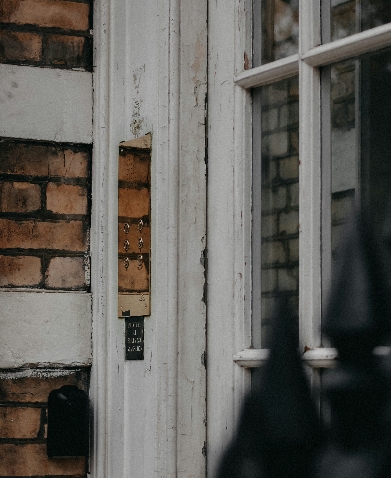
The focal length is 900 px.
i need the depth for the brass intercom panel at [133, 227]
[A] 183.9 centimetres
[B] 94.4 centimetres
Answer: A
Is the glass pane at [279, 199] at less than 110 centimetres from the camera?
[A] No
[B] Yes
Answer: A
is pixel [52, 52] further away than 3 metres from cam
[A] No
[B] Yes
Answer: A
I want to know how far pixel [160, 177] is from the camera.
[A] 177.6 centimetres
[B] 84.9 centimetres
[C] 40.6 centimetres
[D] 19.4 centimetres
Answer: A
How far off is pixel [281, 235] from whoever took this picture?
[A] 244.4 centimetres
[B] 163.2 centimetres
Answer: B
